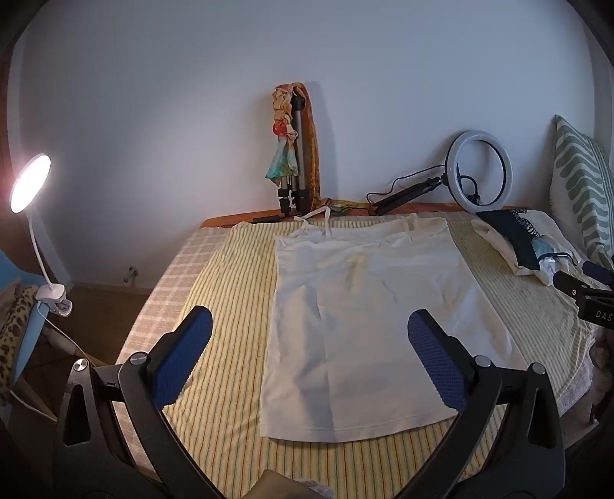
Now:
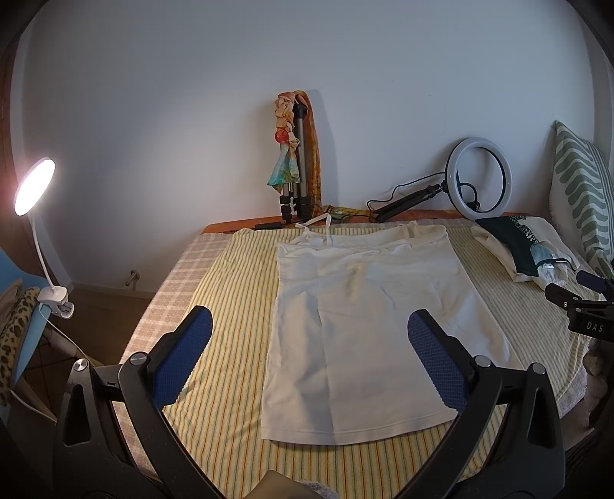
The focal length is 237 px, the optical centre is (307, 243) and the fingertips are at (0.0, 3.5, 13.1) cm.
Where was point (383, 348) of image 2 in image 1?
[385, 342]
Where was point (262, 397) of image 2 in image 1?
[260, 393]
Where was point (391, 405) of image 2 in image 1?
[392, 400]
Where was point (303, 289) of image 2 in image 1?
[303, 282]
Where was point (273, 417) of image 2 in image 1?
[272, 414]
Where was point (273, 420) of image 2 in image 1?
[272, 417]
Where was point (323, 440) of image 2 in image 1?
[323, 437]
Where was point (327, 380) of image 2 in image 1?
[327, 376]
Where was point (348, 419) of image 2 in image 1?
[348, 415]
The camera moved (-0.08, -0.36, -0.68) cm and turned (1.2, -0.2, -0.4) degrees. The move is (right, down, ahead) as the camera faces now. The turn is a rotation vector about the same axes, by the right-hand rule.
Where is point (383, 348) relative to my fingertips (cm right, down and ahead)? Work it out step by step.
Same point in image 1: (385, 342)
Lens distortion: too large to triangulate
Depth by eye ~ 27.3 cm
Right of the camera ~ 9.9 cm
Down from the camera ~ 13.6 cm
From the fingertips = (right, down, depth) - fingertips = (9.9, 13.6, 27.3) - (0.0, 3.5, 13.1) = (9.9, 10.1, 14.2) cm
Between the fingers? no
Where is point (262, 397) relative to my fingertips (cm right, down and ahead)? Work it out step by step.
Same point in image 1: (260, 393)
Lens distortion: too large to triangulate
Depth by eye ~ 22.7 cm
Right of the camera ~ -5.2 cm
Down from the camera ~ 17.8 cm
From the fingertips = (right, down, depth) - fingertips = (-5.2, 17.8, 22.7) - (0.0, 3.5, 13.1) = (-5.2, 14.3, 9.6) cm
Between the fingers? no
